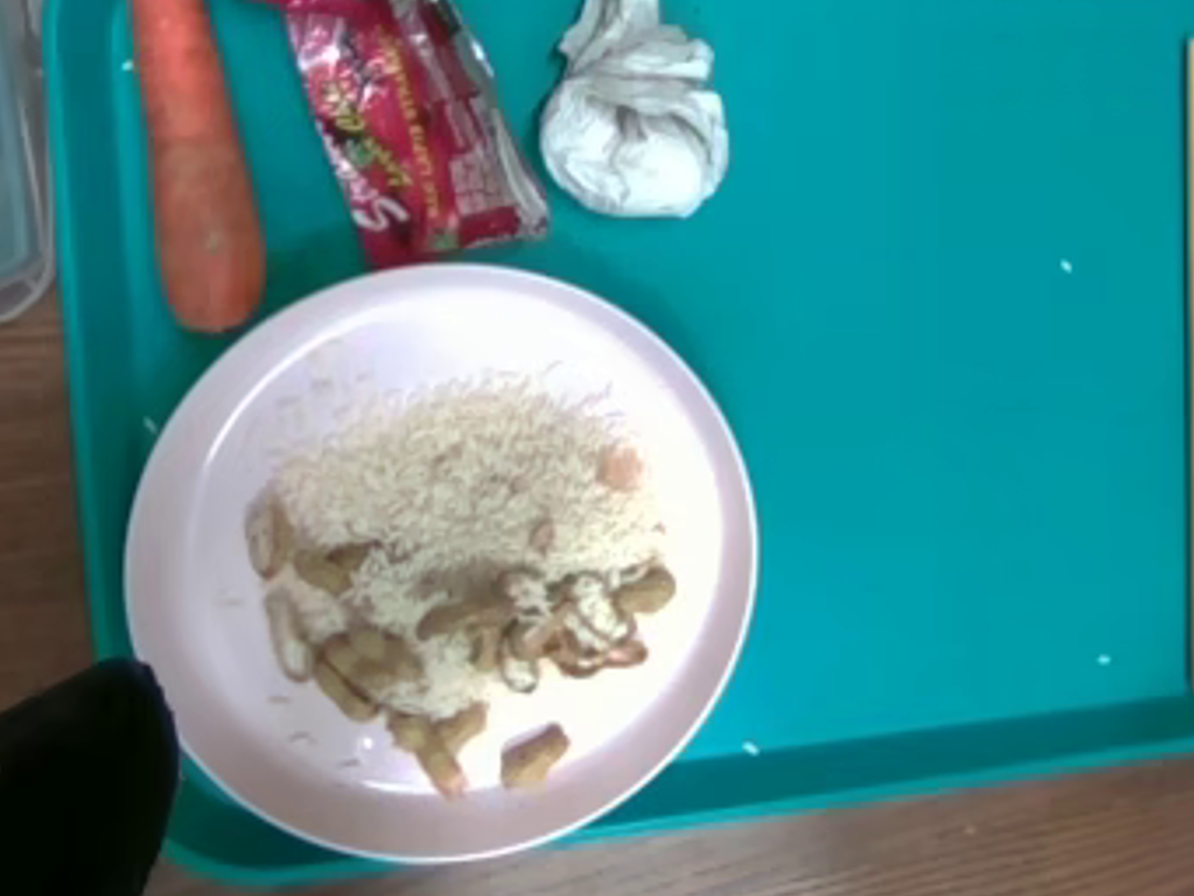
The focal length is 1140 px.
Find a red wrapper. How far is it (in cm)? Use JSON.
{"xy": [446, 194], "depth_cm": 33.5}
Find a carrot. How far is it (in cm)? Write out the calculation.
Pixel: (197, 166)
Edges: (140, 99), (227, 87)
Apparent size = √((227 − 140)² + (99 − 87)²) = 88 px
Physical size ≈ 2.3 cm
Depth = focal length × physical size ÷ apparent size = 1140 × 2.3 ÷ 88 = 29.8 cm
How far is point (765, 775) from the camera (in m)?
0.389
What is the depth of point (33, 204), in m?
0.320
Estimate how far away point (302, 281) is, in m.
0.344
